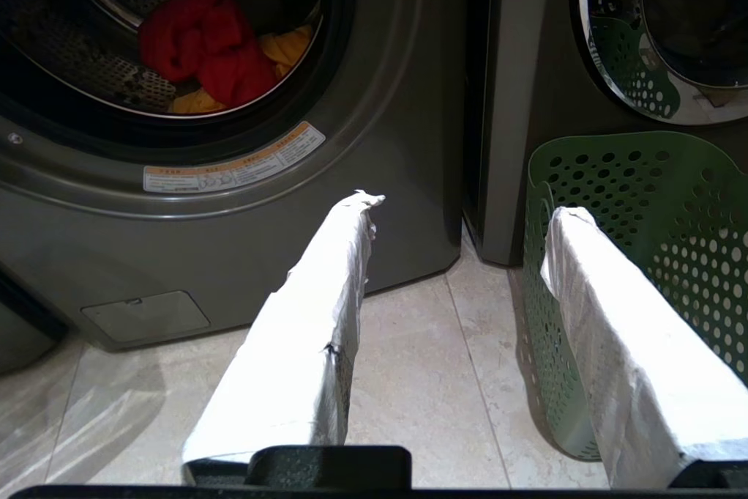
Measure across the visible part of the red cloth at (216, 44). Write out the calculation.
Physical size ≈ 14.9 cm
Edges: (154, 69), (252, 31)
Size in pixels = √((252 − 154)² + (69 − 31)²) = 105 px
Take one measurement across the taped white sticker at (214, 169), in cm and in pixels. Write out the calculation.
Physical size ≈ 23.6 cm
Edges: (145, 190), (325, 138)
Size in pixels = √((325 − 145)² + (190 − 138)²) = 187 px
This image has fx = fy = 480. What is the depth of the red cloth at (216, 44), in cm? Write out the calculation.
Depth = focal length × physical size / size in pixels = 480 × 14.9 / 105 = 68.1 cm
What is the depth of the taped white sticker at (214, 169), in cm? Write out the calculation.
Depth = focal length × physical size / size in pixels = 480 × 23.6 / 187 = 60.6 cm
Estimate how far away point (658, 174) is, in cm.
70.5
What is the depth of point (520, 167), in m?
0.70
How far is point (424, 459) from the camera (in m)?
0.69
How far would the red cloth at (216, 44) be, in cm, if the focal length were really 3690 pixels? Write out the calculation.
Depth = focal length × physical size / size in pixels = 3690 × 14.9 / 105 = 523.6 cm
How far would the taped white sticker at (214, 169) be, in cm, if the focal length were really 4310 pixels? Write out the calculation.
Depth = focal length × physical size / size in pixels = 4310 × 23.6 / 187 = 543.9 cm
